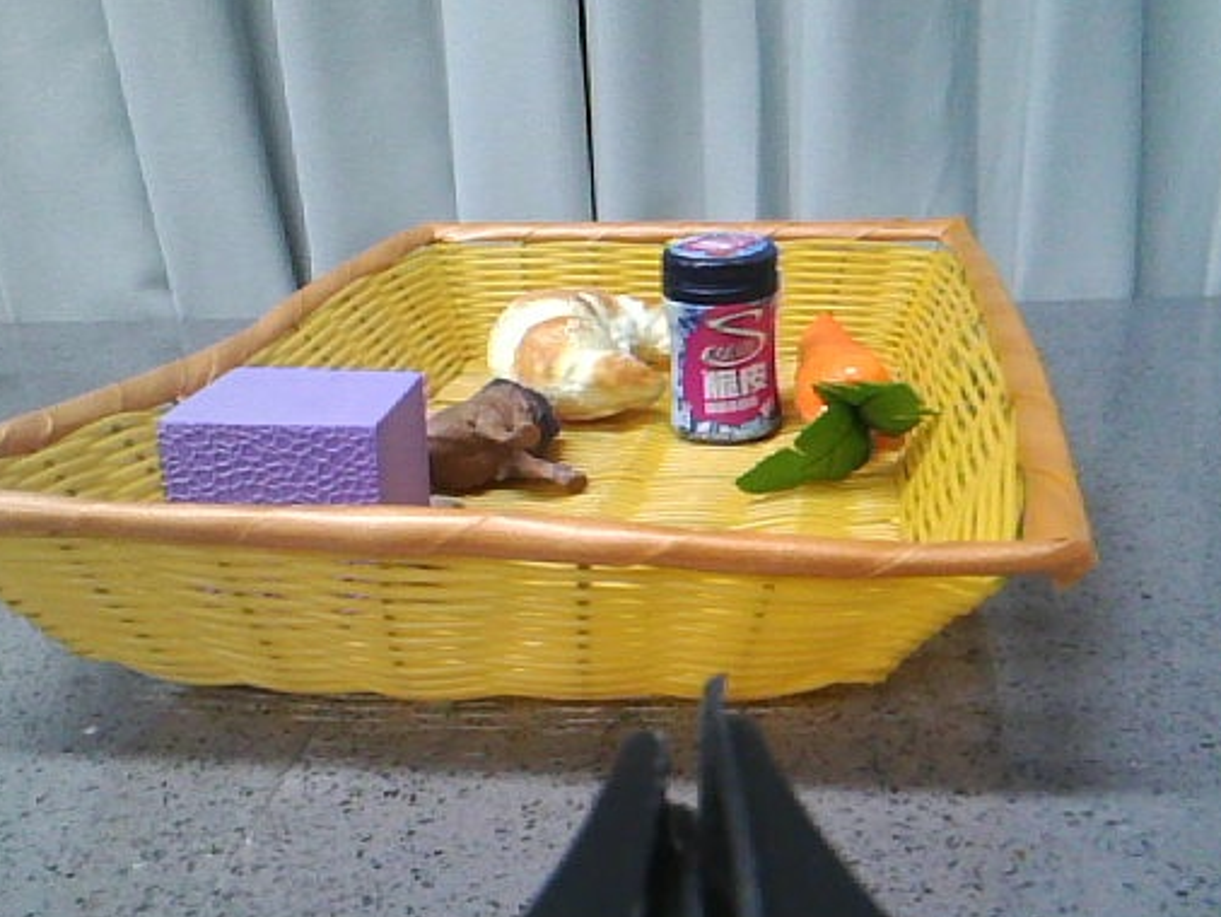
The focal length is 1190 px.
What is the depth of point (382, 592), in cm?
27.1
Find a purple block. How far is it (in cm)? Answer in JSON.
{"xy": [295, 433], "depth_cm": 32.3}
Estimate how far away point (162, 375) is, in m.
0.42
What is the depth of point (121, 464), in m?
0.37
